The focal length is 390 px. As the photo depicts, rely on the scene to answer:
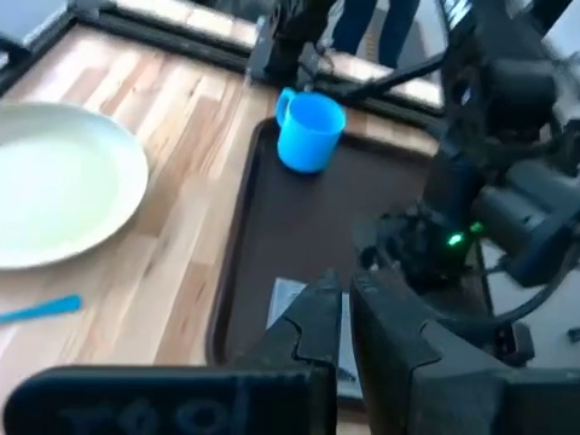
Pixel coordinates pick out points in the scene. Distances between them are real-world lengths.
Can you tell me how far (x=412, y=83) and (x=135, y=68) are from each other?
569mm

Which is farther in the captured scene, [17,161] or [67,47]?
[67,47]

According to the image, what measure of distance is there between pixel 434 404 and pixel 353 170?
0.60 metres

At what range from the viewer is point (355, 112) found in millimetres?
749

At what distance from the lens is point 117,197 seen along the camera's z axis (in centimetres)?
51.7

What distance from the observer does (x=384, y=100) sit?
791 mm

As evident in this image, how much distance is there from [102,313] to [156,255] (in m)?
0.09

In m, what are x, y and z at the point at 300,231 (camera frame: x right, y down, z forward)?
(0.015, 0.019, 0.546)

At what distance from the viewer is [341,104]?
75.3 centimetres

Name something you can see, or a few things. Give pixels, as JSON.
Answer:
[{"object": "blue cup", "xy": [311, 131]}]

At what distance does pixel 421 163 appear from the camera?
68.7cm

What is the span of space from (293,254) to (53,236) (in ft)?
0.93

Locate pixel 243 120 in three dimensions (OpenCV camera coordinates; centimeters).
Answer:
(-7.6, -16.2, 66.1)

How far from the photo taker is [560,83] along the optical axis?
0.27 m

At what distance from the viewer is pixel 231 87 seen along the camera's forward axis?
70.6 cm

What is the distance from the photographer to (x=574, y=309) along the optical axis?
5.427ft

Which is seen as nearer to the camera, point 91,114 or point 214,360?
point 214,360

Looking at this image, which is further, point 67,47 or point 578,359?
point 578,359
